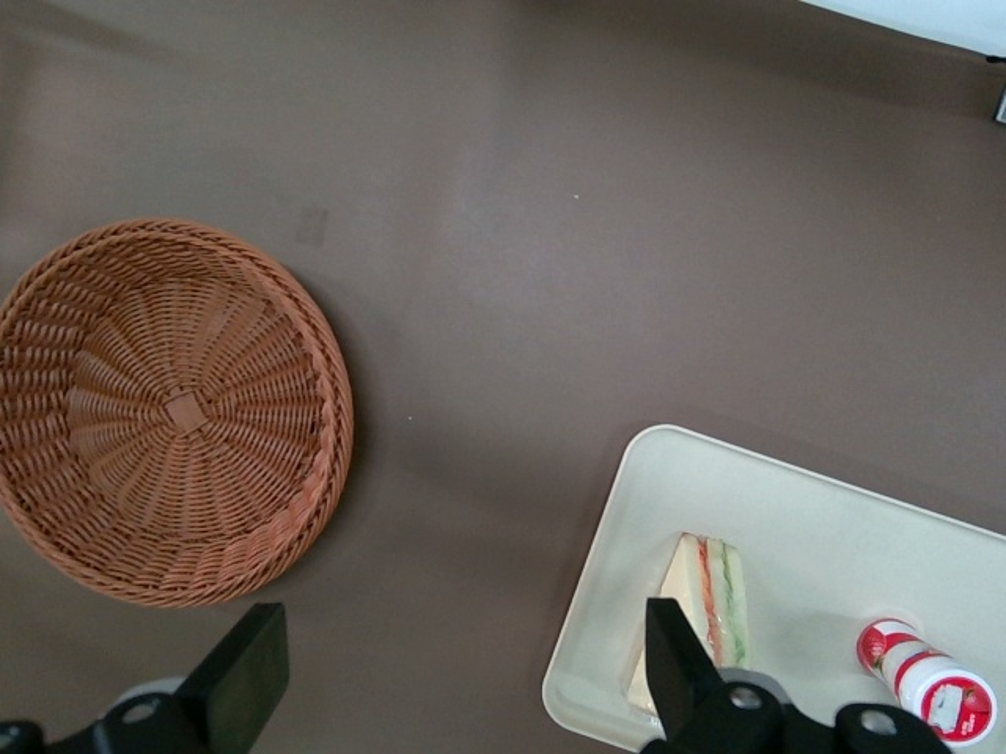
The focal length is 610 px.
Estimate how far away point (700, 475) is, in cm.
48.7
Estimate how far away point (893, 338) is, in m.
0.476
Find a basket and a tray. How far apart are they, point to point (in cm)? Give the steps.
Basket: at (176, 431), depth: about 50.3 cm
Tray: at (840, 556), depth: about 48.3 cm
Offset across the image: about 54.8 cm
Depth offset = 50.3 - 48.3 = 2.0 cm
Distance = sqrt(offset across the image^2 + depth offset^2) = sqrt(54.8^2 + 2.0^2) = 54.8 cm
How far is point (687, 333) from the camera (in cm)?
48.5
